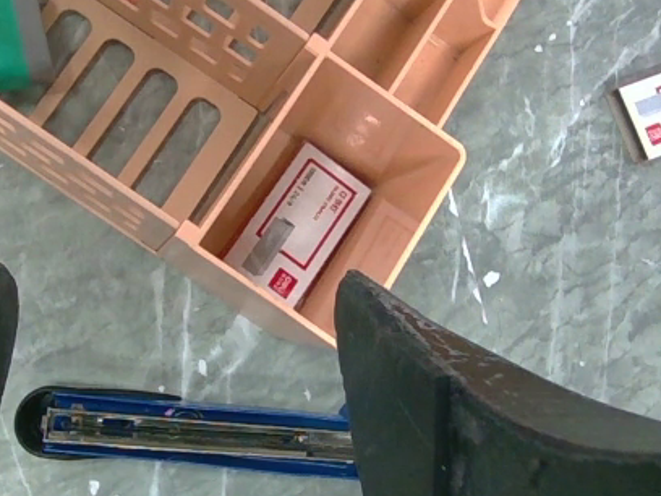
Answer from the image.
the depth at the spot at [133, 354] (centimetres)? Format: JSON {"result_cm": 29.8}
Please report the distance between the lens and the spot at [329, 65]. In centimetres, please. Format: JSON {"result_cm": 24.8}
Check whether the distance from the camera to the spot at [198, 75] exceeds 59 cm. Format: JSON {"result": false}
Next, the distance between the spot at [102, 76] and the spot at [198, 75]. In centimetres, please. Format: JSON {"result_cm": 4.4}
